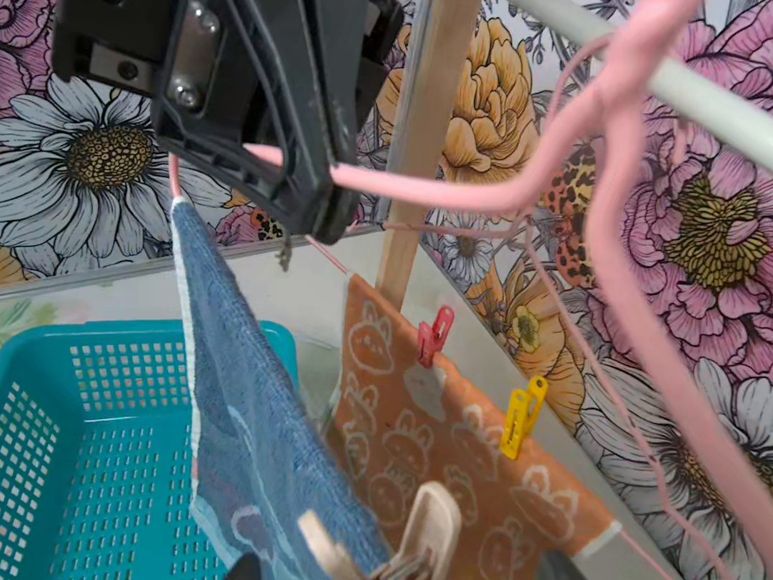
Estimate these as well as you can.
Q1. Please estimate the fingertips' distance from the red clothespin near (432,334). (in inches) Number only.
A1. 9.6

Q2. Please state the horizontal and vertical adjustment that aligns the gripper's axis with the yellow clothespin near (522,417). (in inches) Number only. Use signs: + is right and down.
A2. [+3.0, +4.5]

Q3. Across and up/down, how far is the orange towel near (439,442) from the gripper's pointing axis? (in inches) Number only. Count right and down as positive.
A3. [+1.2, +7.6]

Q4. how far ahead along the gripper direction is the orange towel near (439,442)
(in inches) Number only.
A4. 9.7

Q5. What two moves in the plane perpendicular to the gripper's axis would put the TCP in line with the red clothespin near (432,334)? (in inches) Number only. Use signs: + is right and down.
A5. [+0.8, +3.3]

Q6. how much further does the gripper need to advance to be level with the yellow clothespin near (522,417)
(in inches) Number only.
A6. 7.1

